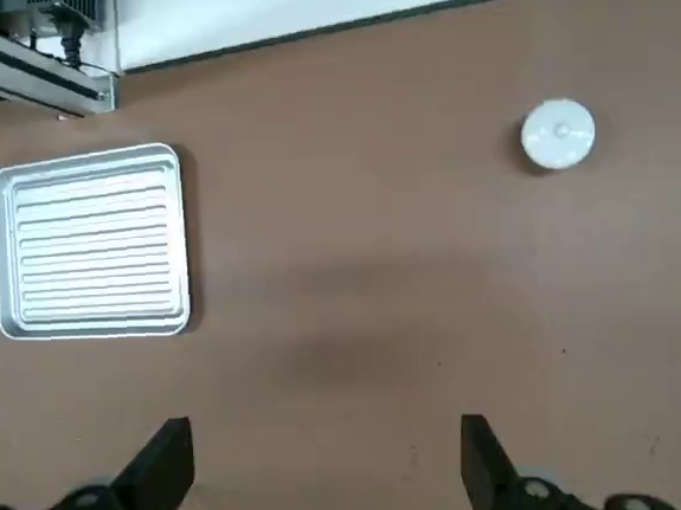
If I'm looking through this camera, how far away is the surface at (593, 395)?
36.6 cm.

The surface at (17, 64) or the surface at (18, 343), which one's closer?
The surface at (17, 64).

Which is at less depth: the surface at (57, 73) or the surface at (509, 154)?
The surface at (509, 154).

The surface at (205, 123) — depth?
47.0 cm.

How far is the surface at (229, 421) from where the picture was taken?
46.6 cm.

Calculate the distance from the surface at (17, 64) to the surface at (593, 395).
57.8 cm.

